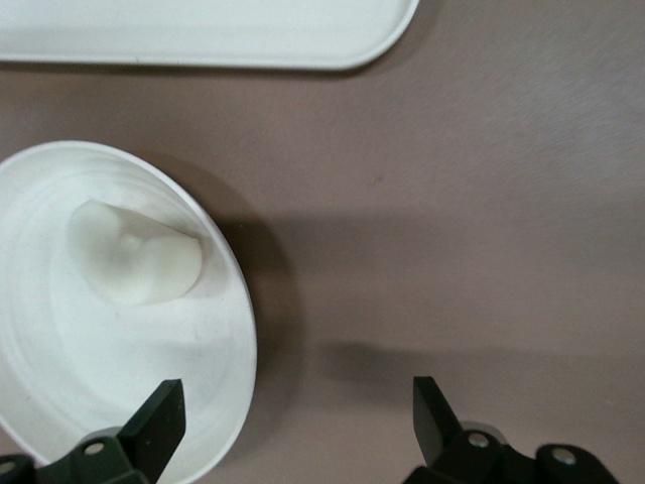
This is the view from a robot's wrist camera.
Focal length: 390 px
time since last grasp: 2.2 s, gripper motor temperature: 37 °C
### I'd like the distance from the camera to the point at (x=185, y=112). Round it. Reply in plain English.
From the lens, the point at (x=185, y=112) is about 0.20 m away.

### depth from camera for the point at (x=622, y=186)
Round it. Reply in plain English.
In camera coordinates, the point at (x=622, y=186) has a depth of 0.16 m.

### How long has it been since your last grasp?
It has been 2.2 seconds since my last grasp.

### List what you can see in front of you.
White bowl, pale lump, white tray, black gripper fingers, brownish surface

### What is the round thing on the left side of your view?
It looks like a white bowl or deep plate.

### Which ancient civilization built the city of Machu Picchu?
Machu Picchu was built by the Inca.

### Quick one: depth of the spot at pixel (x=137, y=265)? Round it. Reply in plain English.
Along the camera's viewing axis, the spot at pixel (x=137, y=265) is 0.19 m out.

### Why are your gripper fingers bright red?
They aren't red; they're black.

